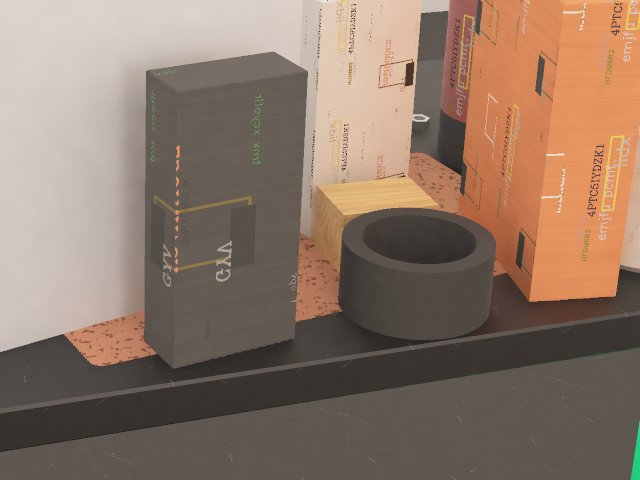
In this photo, of the nut at (420, 122) and the box at (222, 205), the one closer to the camera is the box.
From where the picture was taken, point (236, 191) is about 982 millimeters away.
In camera coordinates, point (307, 203) has a depth of 1182 millimeters.
